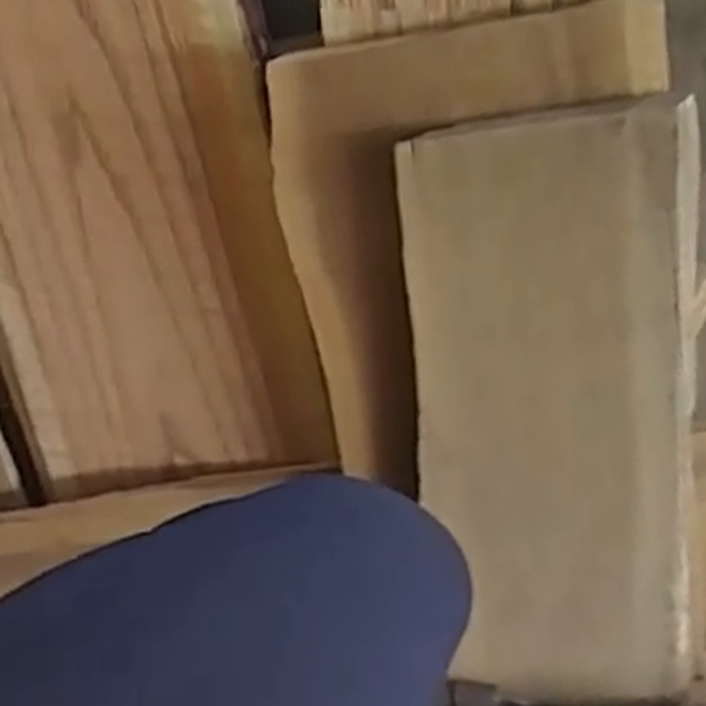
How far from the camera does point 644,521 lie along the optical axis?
0.715m

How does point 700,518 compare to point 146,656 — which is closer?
point 146,656

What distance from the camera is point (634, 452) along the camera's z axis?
69.1 centimetres

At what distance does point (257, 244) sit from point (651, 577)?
357mm

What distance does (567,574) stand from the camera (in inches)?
29.12

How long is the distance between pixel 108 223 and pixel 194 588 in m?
0.293

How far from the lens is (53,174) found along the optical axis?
662mm

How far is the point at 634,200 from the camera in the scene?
1.918 feet

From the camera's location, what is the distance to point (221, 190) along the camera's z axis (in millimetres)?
655

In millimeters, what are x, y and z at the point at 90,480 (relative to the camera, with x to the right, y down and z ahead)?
(-192, 94, 792)

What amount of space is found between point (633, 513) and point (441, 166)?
0.290 m

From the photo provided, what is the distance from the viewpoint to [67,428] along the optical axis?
78.0 cm

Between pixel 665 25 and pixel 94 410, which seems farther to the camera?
pixel 94 410

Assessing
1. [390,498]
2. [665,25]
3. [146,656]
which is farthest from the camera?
[665,25]

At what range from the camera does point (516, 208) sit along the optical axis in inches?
23.19

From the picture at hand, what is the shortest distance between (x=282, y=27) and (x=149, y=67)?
0.269 ft

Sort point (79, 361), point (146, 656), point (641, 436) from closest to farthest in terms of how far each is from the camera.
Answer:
point (146, 656)
point (641, 436)
point (79, 361)

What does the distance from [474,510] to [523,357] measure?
0.128 meters

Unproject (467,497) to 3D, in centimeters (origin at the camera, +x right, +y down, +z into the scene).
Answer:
(7.9, 9.9, 72.5)

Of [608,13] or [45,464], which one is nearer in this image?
[608,13]

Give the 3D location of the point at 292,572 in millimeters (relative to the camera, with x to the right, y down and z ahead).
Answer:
(-27, 99, 480)

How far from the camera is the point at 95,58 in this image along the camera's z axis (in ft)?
2.064

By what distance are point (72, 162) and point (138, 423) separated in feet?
0.681
